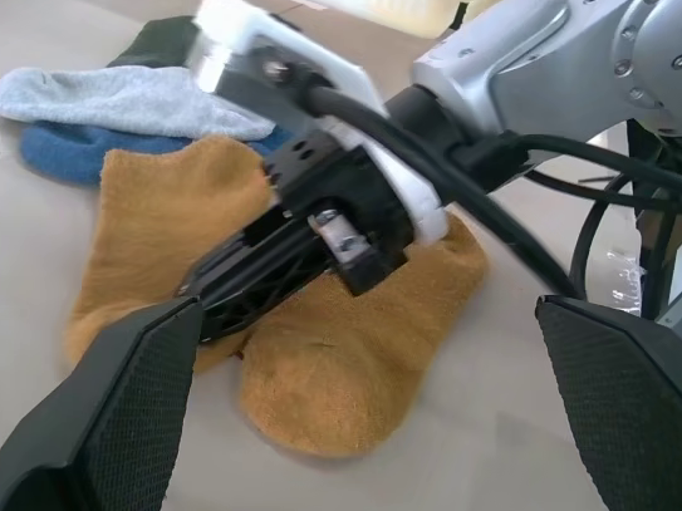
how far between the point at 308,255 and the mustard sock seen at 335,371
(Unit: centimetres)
4.6
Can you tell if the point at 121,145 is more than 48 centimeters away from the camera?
No
